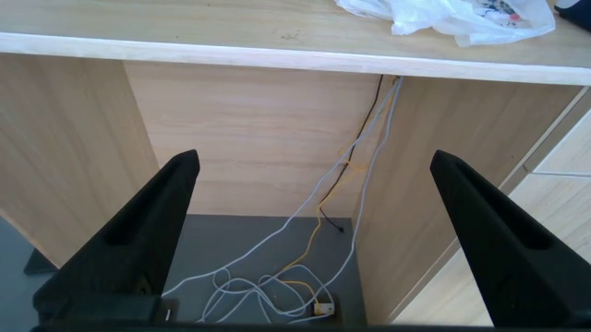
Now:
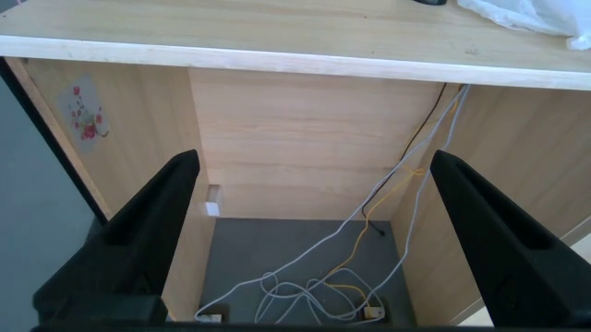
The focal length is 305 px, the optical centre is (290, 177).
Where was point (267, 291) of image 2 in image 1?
[218, 287]
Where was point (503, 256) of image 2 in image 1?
on the gripper
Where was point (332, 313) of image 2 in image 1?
[282, 309]
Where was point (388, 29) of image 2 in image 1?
[204, 13]
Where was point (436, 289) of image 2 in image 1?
[380, 285]
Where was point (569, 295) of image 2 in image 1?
on the gripper
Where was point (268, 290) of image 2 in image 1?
[219, 286]
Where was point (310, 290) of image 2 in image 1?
[261, 286]
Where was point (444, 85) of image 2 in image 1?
[381, 78]
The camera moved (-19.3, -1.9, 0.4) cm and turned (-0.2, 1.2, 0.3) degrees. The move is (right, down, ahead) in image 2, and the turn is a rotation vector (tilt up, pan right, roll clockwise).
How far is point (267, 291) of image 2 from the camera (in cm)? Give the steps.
Match in image 1: (218, 287)
Lens distortion: small
With the camera's turn undone = (218, 287) rotated by (0.2, -1.2, -0.3) degrees = (212, 287)
Shift in x = 212 - 267 = -55 px
Pixels from centre = 212 - 290 = -78 px
Depth = (focal length * move right - pixels from centre * move ahead) / shift = (305 * (-19.3) - (-78) * 0.4) / (-55) = (-5886.5 - (-31.2)) / (-55) = -5855.3 / (-55) = 106.5 cm
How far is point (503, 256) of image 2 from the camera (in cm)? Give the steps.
Match in image 1: it moves with the camera, so can't triangulate
Estimated depth ≈ 8.7 cm
